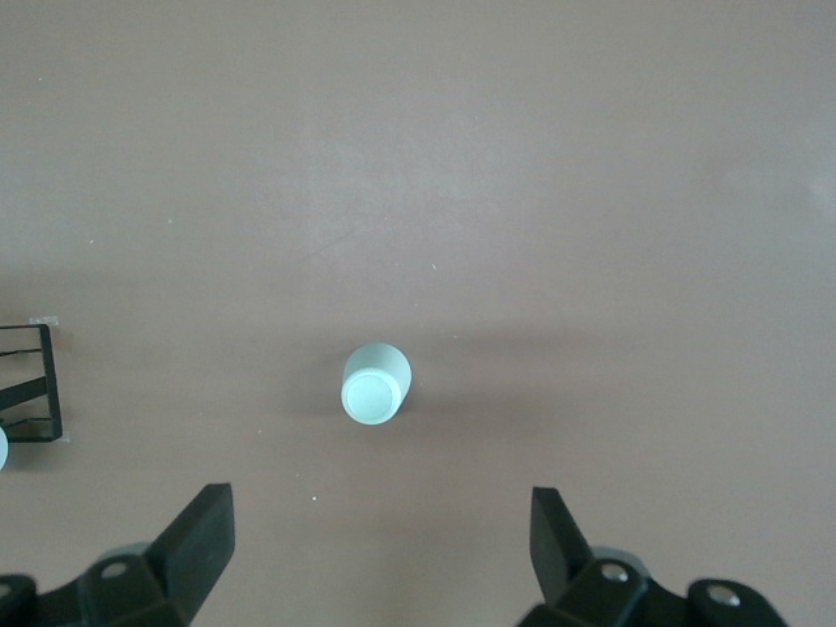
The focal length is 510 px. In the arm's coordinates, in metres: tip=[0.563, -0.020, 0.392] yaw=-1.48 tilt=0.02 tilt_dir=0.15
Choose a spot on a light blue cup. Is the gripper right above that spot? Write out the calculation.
Light blue cup: pixel (379, 372)
Going straight down, the gripper lands at: (408, 335)
Gap right in the picture ≈ -0.026 m
Gap up in the picture ≈ -0.025 m
Picture right, in the arm's axes = (cos(yaw), sin(yaw)) = (cos(-1.48), sin(-1.48)) = (0.091, -0.996)
Picture up, in the arm's axes = (-sin(yaw), cos(yaw)) = (0.996, 0.091)
Move = gap right × picture right + gap up × picture up = -0.026 × (0.091, -0.996) + (-0.025) × (0.996, 0.091) = (-0.027, 0.024) m
Goal = tip + move = (0.563, -0.020) + (-0.027, 0.024) = (0.536, 0.004) m
Length of the move = √((-0.027)² + 0.024²) = 0.036 m
Lined up (within 0.02 m)? 0.036 ≥ 0.02, so no
